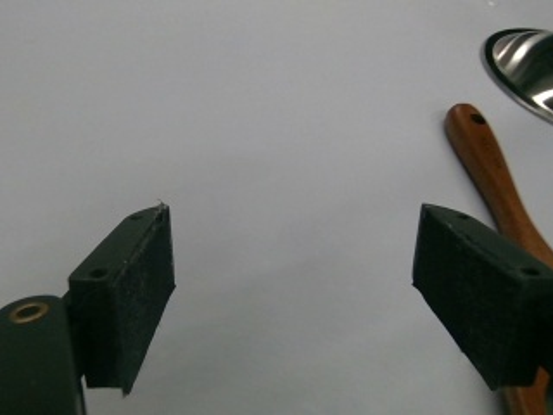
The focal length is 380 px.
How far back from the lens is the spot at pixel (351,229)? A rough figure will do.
Somewhere near 18 centimetres.
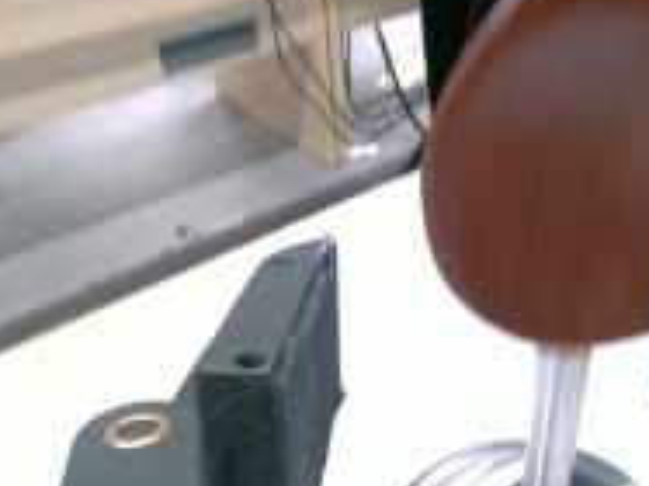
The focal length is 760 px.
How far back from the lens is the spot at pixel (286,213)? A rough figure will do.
Somewhere near 173 centimetres.
